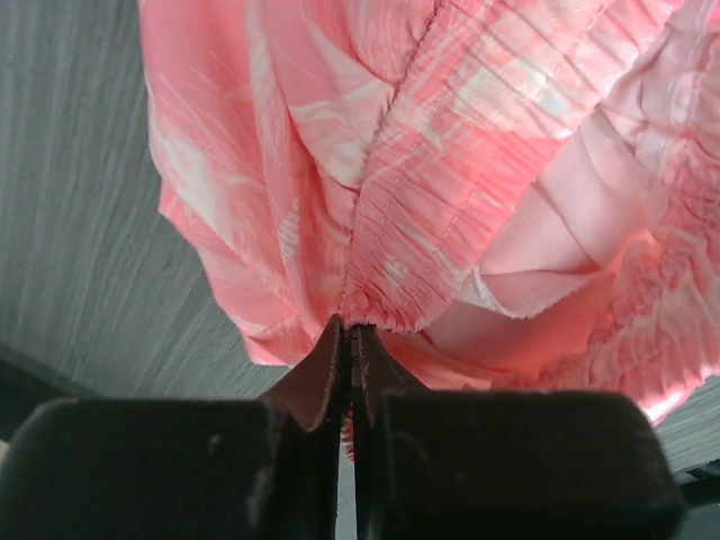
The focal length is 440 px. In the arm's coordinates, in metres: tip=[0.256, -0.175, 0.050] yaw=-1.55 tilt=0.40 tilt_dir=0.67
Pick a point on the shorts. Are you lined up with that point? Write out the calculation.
Shorts: pixel (450, 168)
Where the gripper would land: (373, 271)
Offset right in the image ≈ 0.026 m
Offset up in the image ≈ 0.058 m
Image right, in the arm's axes = (cos(yaw), sin(yaw)) = (cos(-1.55), sin(-1.55)) = (0.021, -1.000)
Image up, in the arm's axes = (-sin(yaw), cos(yaw)) = (1.000, 0.021)
Move = offset right · image right + offset up · image up = 0.026 · (0.021, -1.000) + 0.058 · (1.000, 0.021) = (0.059, -0.025) m
Goal = tip + move = (0.256, -0.175) + (0.059, -0.025) = (0.315, -0.200) m
Distance to move = √(0.059² + (-0.025)²) = 0.064 m
Lined up (within 0.02 m)? 0.064 ≥ 0.02, so no
